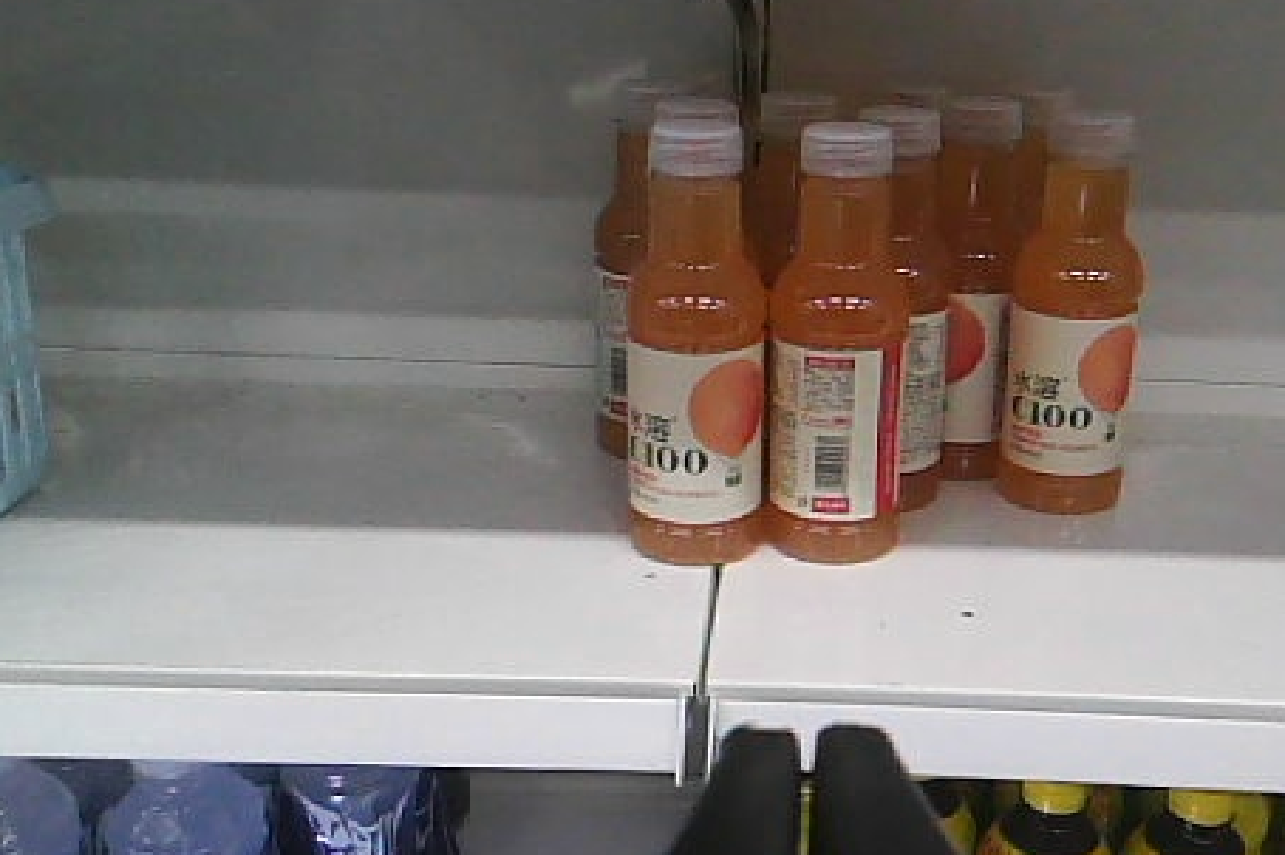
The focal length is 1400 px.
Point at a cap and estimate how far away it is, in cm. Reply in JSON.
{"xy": [839, 148], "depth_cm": 59.3}
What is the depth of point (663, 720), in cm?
54.7
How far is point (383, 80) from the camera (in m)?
0.792
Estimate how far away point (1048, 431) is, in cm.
69.7
